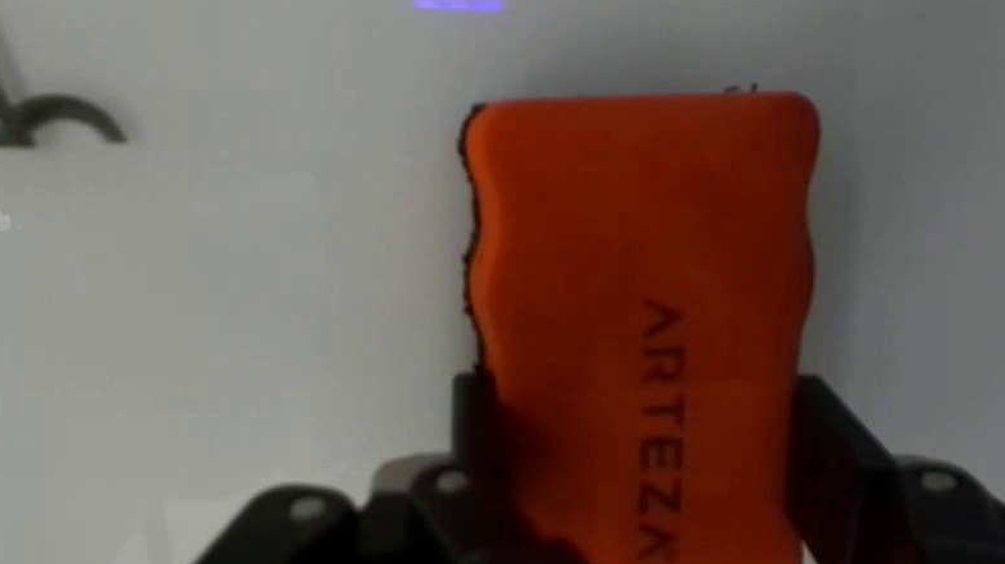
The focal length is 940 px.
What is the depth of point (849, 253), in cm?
19.9
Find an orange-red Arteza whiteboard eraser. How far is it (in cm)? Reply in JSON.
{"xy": [639, 265], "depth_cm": 14.6}
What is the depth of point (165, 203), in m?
0.14
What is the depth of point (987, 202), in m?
0.21
